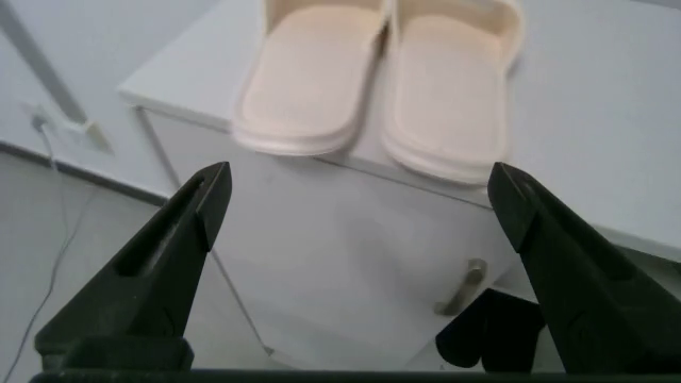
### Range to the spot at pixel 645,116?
10.1 inches

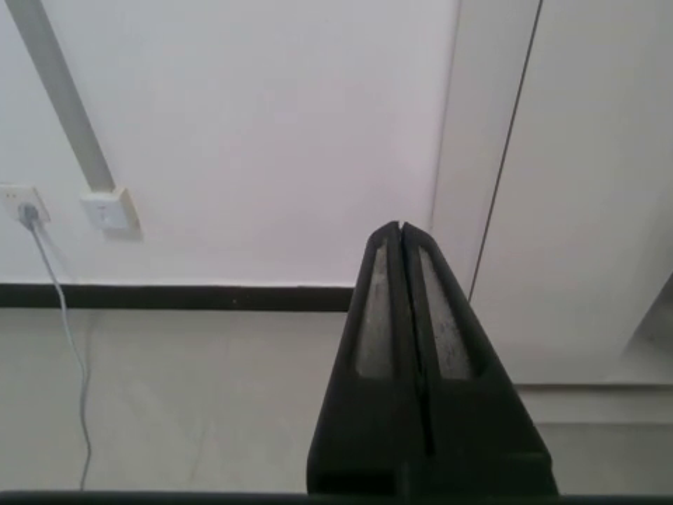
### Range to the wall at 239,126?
25.2 inches

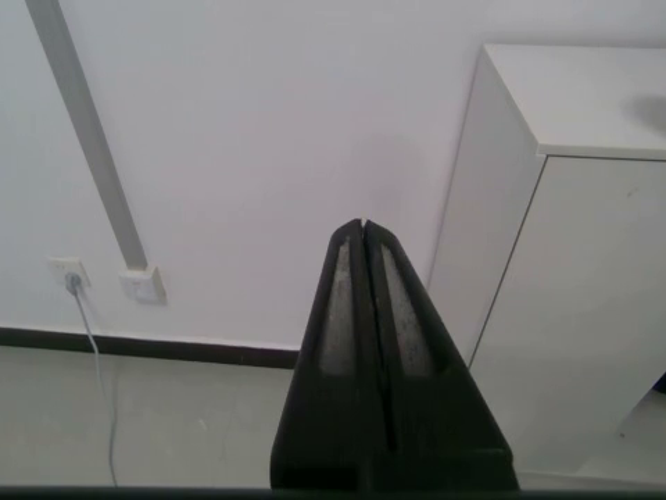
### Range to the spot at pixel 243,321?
34.3 inches

